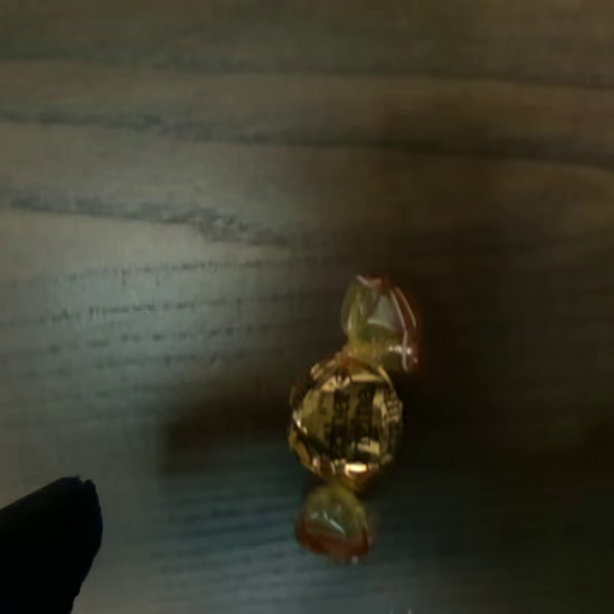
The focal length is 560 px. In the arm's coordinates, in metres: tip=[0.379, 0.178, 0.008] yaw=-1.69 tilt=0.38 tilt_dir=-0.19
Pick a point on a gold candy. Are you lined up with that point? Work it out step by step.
Gold candy: pixel (350, 418)
Going straight down, the gripper lands at: (366, 471)
Offset right in the image ≈ -0.003 m
Offset up in the image ≈ 0.010 m
Image right, in the arm's axes = (cos(yaw), sin(yaw)) = (cos(-1.69), sin(-1.69)) = (-0.119, -0.993)
Image up, in the arm's axes = (-sin(yaw), cos(yaw)) = (0.993, -0.119)
Move = offset right × image right + offset up × image up = -0.003 × (-0.119, -0.993) + 0.010 × (0.993, -0.119) = (0.010, 0.002) m
New position = tip + move = (0.379, 0.178) + (0.010, 0.002) = (0.389, 0.180) m
Length of the move = √(0.010² + 0.002²) = 0.010 m
Lined up (within 0.02 m)? 0.010 < 0.02, so yes
